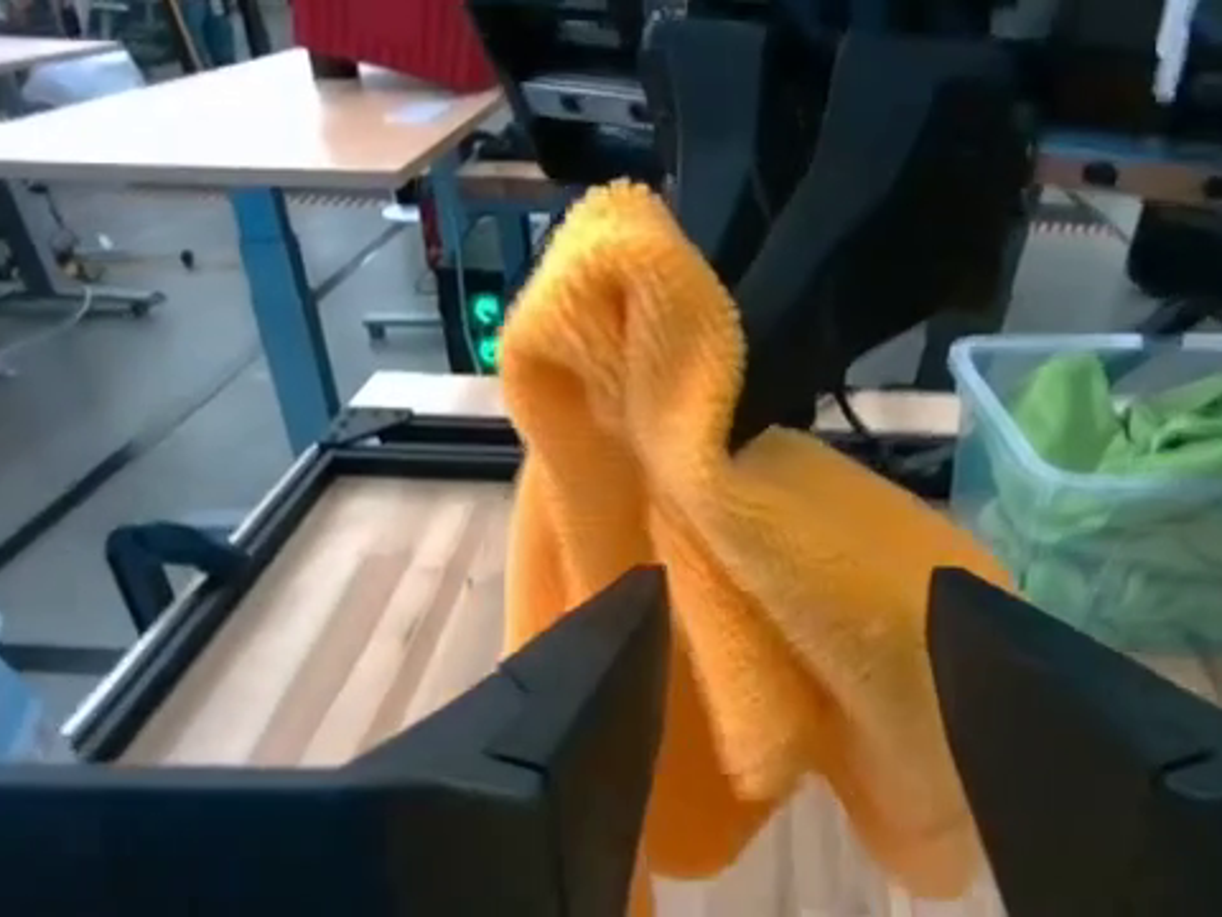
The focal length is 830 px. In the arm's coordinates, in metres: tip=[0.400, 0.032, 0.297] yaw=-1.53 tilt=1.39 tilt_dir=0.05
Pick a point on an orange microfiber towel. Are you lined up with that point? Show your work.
Orange microfiber towel: pixel (798, 546)
Spot straight below the gripper: (803, 727)
Gap right in the picture: about -0.001 m
Gap up in the picture: about 0.012 m
Picture right, in the arm's axes = (cos(yaw), sin(yaw)) = (cos(-1.53), sin(-1.53)) = (0.041, -0.999)
Picture up, in the arm's axes = (-sin(yaw), cos(yaw)) = (0.999, 0.041)
Move = gap right * picture right + gap up * picture up = -0.001 * (0.041, -0.999) + 0.012 * (0.999, 0.041) = (0.012, 0.001) m
Target = tip + move = (0.400, 0.032) + (0.012, 0.001) = (0.412, 0.033) m
Length of the move = sqrt(0.012^2 + 0.001^2) = 0.012 m
Lined up (within 0.02 m)? 0.012 < 0.02, so yes
